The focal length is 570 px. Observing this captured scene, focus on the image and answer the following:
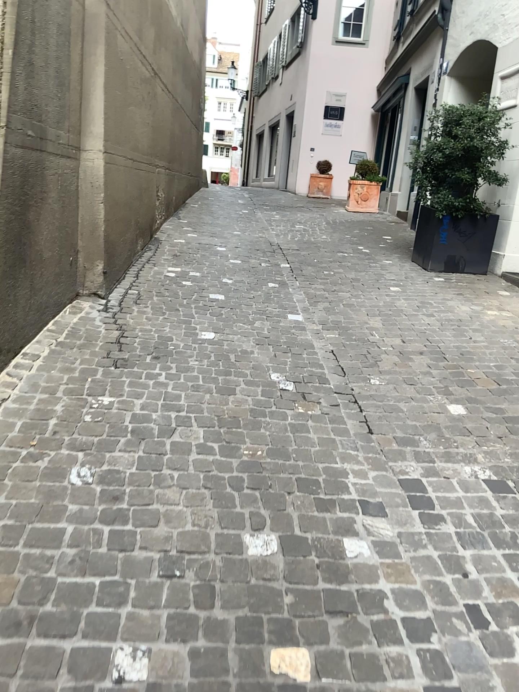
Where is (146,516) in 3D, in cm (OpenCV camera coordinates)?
(-38, 60, 194)

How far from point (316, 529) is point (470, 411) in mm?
1330

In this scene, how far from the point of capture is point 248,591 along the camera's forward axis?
5.57ft

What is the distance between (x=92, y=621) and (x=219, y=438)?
3.43 ft

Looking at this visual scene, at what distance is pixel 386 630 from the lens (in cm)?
165

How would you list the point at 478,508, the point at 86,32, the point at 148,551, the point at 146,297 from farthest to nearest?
the point at 146,297, the point at 86,32, the point at 478,508, the point at 148,551

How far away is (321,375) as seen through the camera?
3256 mm

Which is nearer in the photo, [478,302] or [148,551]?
[148,551]

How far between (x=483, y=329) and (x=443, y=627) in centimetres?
282

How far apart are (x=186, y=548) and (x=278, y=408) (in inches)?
43.3

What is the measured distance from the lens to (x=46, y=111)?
120 inches

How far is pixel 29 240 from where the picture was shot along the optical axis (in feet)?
9.70

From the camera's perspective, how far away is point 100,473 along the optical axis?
2.13m

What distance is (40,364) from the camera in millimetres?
2908

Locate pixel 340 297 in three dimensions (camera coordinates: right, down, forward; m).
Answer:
(0.68, -0.34, 4.74)

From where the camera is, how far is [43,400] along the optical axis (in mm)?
2590

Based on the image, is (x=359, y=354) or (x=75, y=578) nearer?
(x=75, y=578)

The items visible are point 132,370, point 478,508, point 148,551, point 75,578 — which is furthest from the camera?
point 132,370

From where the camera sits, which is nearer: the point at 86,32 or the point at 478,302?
the point at 86,32

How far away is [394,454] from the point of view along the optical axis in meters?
2.54

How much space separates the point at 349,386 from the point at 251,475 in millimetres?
1077

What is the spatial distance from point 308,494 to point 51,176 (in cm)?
225

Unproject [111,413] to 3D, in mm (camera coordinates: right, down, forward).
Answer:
(-657, 334, 2555)
